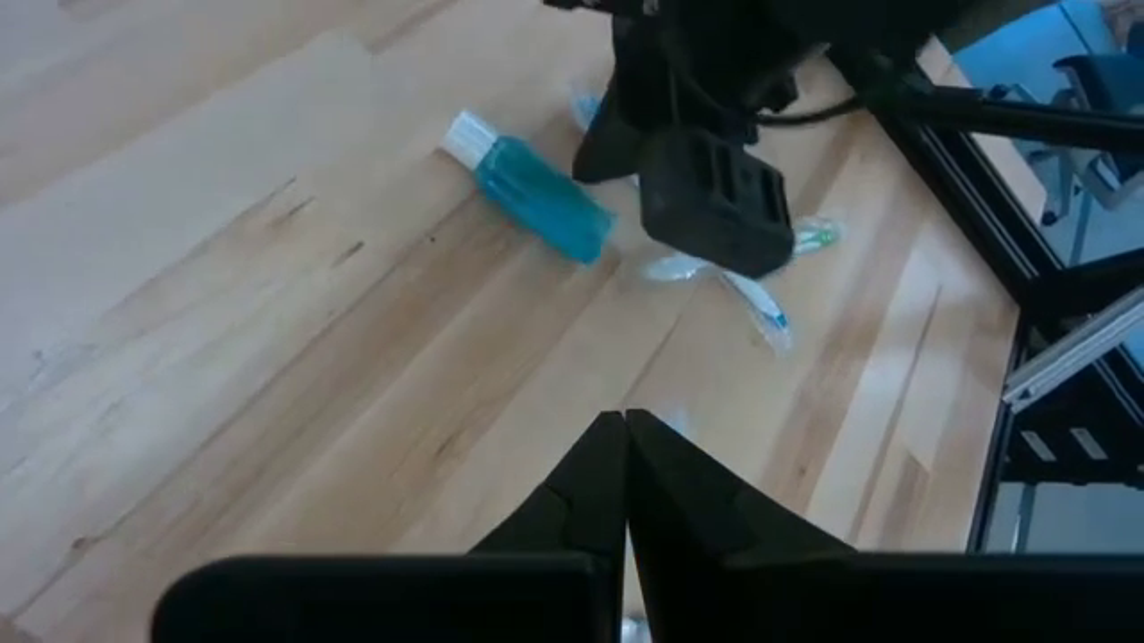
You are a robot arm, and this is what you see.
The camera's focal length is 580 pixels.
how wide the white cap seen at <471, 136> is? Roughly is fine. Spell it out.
two centimetres

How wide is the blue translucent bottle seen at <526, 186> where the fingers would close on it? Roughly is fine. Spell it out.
three centimetres

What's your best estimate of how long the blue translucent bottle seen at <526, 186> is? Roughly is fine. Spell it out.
nine centimetres

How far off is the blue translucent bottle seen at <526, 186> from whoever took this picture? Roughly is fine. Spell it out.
twenty-seven centimetres

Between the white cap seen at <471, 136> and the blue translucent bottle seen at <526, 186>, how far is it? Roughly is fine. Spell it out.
three centimetres

